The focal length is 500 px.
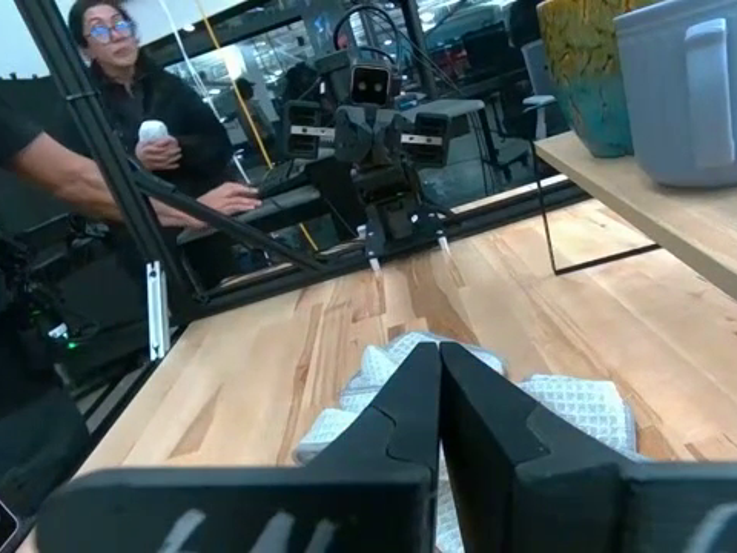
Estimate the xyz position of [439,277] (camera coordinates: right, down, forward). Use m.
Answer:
(0.094, 0.001, 0.646)

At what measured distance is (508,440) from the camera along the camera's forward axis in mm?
63

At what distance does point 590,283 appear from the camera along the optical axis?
0.50 meters

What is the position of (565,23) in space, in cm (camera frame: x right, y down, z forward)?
(12.6, -16.1, 30.9)

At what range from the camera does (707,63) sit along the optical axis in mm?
201

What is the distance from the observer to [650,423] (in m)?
0.31

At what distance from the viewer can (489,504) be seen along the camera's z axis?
67 mm

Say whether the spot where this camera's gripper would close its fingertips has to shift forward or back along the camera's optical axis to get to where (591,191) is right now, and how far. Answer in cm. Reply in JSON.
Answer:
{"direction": "forward", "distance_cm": 21.3}

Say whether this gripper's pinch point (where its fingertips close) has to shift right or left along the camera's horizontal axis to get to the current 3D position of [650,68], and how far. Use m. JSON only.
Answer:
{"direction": "right", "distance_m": 0.117}

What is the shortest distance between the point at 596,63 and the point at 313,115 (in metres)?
0.34

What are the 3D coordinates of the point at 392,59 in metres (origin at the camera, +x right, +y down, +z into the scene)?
(0.030, -0.269, 0.614)

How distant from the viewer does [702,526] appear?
3.4 cm

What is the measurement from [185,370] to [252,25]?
3.37m

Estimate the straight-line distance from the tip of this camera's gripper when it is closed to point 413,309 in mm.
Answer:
478

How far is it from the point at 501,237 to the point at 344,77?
0.994 feet

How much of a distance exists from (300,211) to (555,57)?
92.8 centimetres

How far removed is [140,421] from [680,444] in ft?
1.67

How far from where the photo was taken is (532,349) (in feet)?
1.41

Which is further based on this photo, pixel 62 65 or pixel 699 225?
pixel 62 65

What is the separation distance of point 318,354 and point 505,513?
0.50 meters

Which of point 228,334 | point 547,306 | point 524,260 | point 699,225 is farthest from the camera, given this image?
point 228,334

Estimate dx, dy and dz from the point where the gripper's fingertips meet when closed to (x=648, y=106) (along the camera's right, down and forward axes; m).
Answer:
(0.122, -0.103, 0.129)

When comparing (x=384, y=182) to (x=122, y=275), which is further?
(x=122, y=275)

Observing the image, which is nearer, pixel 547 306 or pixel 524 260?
pixel 547 306

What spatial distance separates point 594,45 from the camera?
30.1cm

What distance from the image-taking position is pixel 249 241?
0.78m

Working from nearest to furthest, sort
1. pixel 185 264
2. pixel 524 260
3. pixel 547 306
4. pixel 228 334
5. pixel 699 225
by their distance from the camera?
pixel 699 225
pixel 547 306
pixel 524 260
pixel 228 334
pixel 185 264
